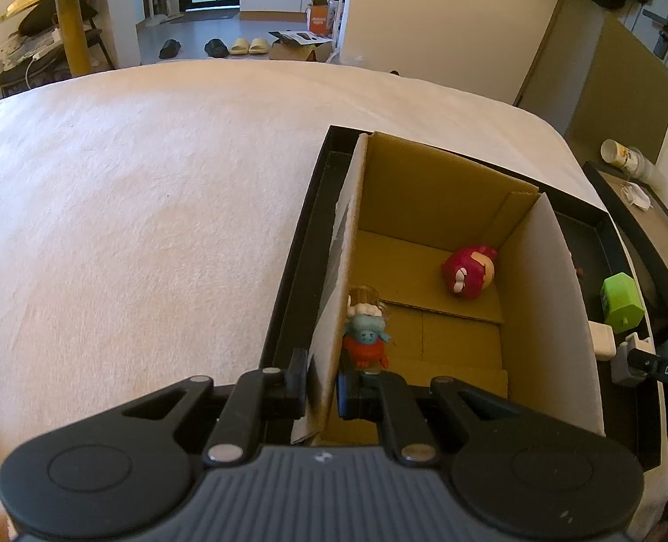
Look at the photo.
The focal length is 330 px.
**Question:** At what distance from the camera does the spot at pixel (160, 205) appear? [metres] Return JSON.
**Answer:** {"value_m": 0.279}

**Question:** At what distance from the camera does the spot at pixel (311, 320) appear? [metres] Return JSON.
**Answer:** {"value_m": 0.233}

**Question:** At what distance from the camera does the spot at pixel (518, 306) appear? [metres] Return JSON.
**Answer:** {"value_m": 0.221}

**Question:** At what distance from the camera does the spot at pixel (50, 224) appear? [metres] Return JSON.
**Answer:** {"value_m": 0.250}

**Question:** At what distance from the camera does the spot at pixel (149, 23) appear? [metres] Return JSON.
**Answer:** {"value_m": 1.833}

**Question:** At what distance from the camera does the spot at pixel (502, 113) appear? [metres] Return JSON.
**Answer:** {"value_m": 0.499}

